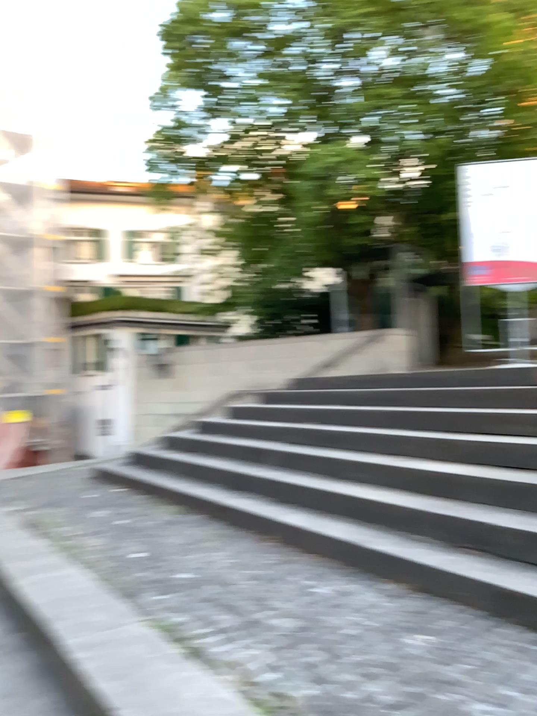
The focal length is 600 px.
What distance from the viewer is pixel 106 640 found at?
234 centimetres

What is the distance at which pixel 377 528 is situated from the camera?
3385mm

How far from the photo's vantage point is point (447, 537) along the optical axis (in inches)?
120

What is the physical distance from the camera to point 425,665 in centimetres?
201

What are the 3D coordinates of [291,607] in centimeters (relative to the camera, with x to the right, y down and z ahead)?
(10, 111, 258)

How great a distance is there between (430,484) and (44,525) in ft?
8.96

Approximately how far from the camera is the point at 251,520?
4.16 metres

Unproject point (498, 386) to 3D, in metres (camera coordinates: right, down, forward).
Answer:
(1.83, 0.28, 4.77)

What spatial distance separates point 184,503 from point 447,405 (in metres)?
2.26

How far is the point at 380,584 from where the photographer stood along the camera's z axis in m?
2.82

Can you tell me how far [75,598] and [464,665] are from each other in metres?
1.81

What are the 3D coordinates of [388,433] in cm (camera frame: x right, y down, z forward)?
(96, 66, 476)

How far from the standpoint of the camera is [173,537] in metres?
3.83

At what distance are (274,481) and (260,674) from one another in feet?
8.80

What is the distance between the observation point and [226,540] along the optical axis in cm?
372

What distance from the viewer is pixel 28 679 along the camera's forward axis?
2.34 meters
